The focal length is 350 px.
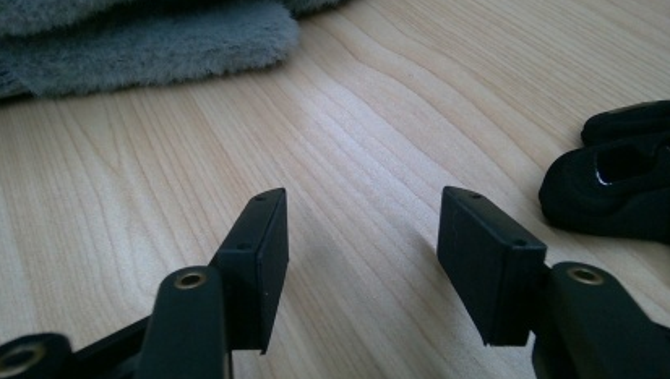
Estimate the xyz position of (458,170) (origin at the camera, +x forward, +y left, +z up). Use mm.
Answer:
(128, -45, 7)

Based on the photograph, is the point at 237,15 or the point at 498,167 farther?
the point at 237,15

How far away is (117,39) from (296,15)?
0.080 m

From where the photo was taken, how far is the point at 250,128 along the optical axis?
139mm

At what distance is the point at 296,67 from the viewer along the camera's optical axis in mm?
155

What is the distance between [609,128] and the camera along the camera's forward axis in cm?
12.0

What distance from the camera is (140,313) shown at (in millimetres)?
107

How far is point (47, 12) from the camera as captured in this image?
5.04 inches

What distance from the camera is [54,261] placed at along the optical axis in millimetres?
115

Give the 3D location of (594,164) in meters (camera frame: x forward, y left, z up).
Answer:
(0.107, -0.079, 0.008)

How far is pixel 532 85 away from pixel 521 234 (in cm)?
10.6

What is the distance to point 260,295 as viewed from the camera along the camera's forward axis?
6.9cm

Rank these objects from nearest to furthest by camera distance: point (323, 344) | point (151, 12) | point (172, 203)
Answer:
point (323, 344), point (172, 203), point (151, 12)

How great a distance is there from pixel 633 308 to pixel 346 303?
69 mm

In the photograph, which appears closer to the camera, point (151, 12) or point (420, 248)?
point (420, 248)

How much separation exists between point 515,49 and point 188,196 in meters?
0.151

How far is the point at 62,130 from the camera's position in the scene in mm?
142
